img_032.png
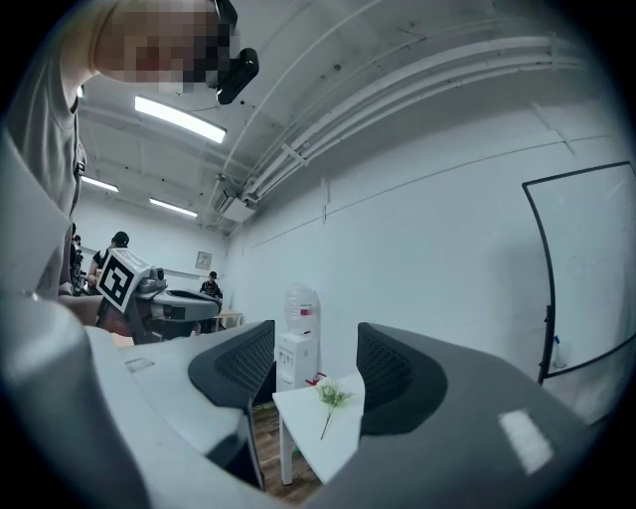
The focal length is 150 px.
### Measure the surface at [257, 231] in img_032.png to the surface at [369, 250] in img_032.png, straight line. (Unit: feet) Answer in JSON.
{"estimate_ft": 7.8}

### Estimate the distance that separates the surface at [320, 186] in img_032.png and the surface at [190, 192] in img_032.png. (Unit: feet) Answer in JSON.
{"estimate_ft": 10.7}

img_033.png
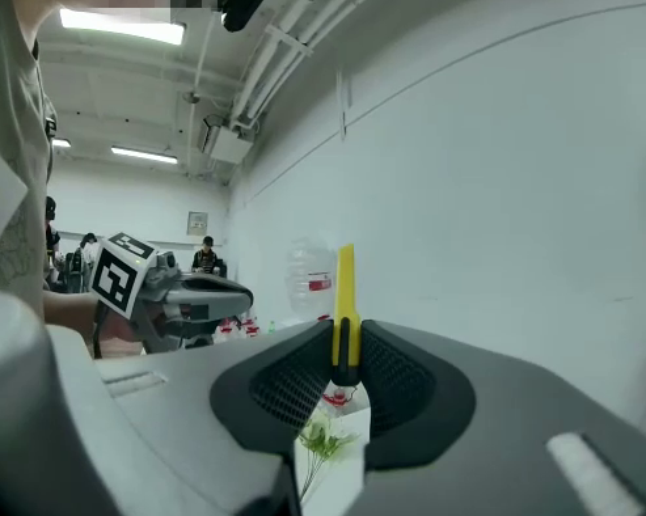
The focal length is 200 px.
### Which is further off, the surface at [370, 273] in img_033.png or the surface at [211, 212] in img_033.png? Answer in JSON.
{"estimate": "surface at [211, 212] in img_033.png"}

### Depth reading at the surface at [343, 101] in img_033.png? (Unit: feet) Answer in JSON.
{"estimate_ft": 3.7}

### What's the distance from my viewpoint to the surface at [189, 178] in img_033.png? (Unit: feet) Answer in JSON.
{"estimate_ft": 12.8}

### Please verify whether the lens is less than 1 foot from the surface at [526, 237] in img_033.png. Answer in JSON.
{"estimate": false}

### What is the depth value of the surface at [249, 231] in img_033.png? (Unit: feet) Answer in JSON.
{"estimate_ft": 9.2}

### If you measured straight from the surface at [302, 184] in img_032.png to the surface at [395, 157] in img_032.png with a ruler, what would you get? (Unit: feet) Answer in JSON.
{"estimate_ft": 4.4}

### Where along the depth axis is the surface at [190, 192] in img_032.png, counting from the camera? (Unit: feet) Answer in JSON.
{"estimate_ft": 9.2}

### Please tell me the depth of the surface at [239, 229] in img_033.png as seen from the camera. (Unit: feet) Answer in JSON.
{"estimate_ft": 10.9}

